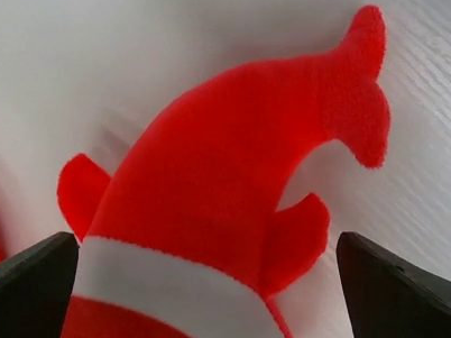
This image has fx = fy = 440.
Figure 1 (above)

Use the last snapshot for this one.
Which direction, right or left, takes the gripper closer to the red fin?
Right.
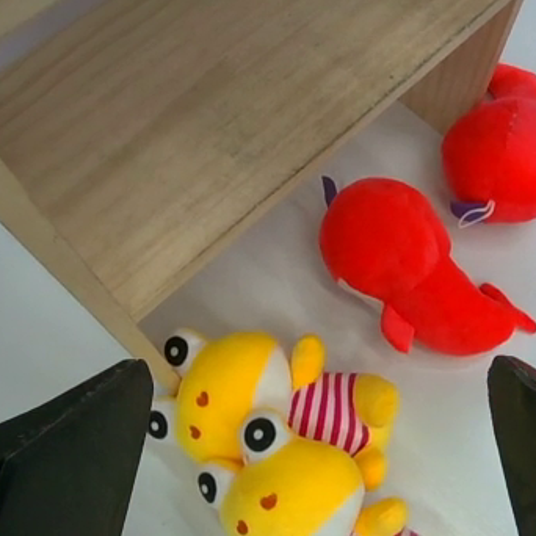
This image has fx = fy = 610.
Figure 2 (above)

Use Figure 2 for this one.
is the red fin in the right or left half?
Right.
